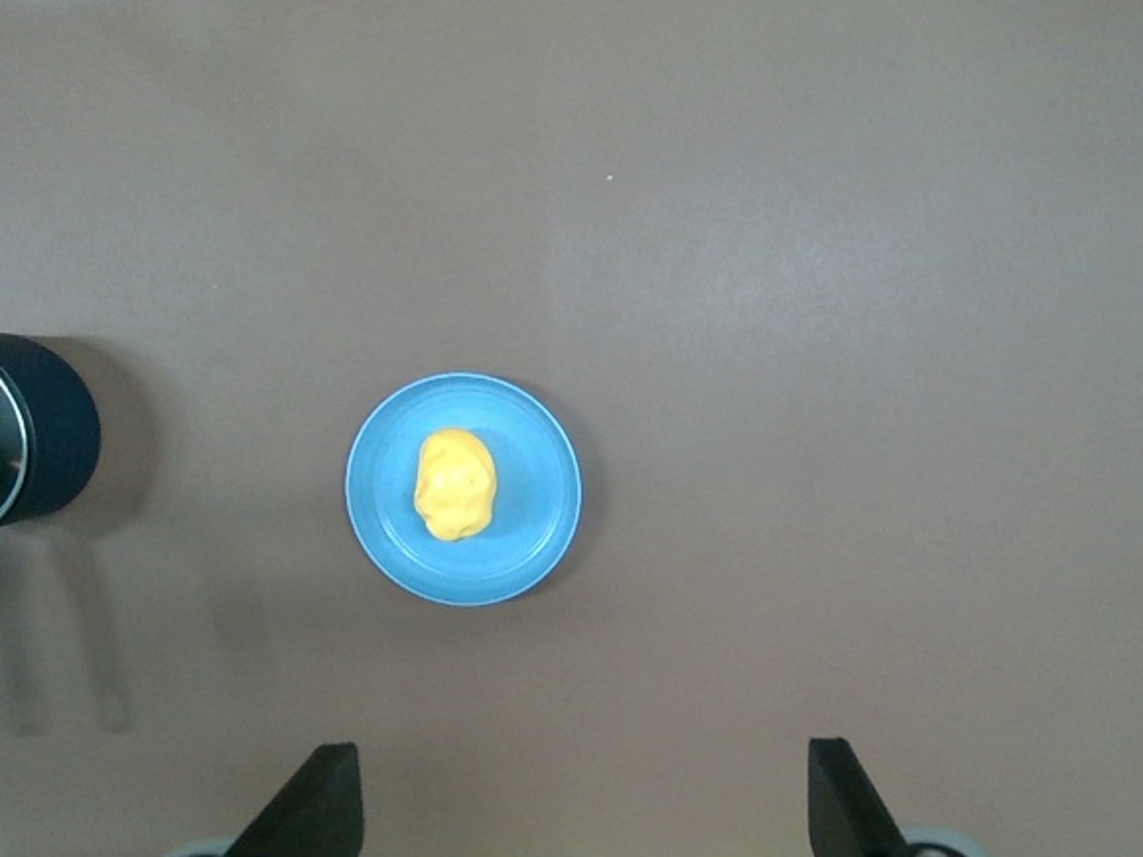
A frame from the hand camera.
the plate at (493, 566) real width: 8 inches
camera-to-plate at (493, 566) distance: 26 inches
